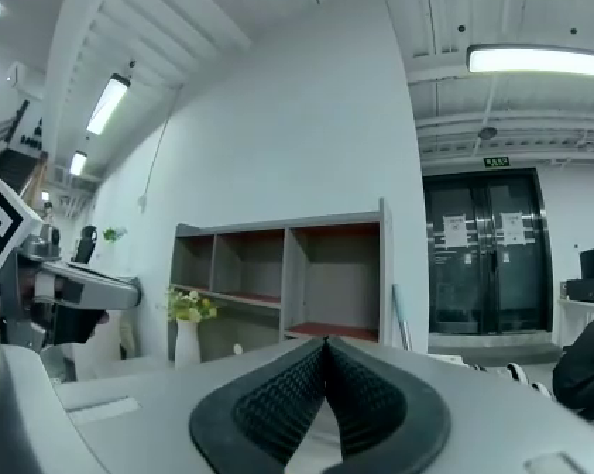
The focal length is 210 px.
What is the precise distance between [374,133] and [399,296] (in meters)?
0.512

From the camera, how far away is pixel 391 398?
0.196 ft

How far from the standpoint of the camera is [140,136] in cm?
221.8

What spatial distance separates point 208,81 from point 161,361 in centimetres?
191.9

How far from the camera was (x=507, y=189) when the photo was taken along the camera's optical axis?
2225 millimetres

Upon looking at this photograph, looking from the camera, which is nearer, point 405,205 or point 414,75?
point 405,205

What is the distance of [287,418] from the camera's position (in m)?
0.077

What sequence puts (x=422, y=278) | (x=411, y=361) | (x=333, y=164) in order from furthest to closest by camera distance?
(x=333, y=164), (x=422, y=278), (x=411, y=361)

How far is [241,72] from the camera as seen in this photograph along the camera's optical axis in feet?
3.913

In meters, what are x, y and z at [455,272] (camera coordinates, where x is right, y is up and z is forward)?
(2.225, -0.529, 2.509)

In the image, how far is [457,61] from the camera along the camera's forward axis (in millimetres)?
1114

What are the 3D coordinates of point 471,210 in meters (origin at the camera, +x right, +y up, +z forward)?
(2.569, 0.386, 2.510)

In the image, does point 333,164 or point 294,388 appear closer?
point 294,388

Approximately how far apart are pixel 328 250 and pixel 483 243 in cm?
305.8

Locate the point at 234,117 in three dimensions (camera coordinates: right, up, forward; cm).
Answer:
(-35.3, 64.8, 107.2)

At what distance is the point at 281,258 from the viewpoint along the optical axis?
71.6 cm

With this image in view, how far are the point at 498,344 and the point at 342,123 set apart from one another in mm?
3306

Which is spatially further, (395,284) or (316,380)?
(395,284)

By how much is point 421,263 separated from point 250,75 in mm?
1379

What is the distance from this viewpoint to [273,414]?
0.232 ft

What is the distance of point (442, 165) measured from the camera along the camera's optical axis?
8.420 feet

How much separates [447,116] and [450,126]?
140 millimetres

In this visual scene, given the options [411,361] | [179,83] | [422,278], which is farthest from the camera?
[179,83]
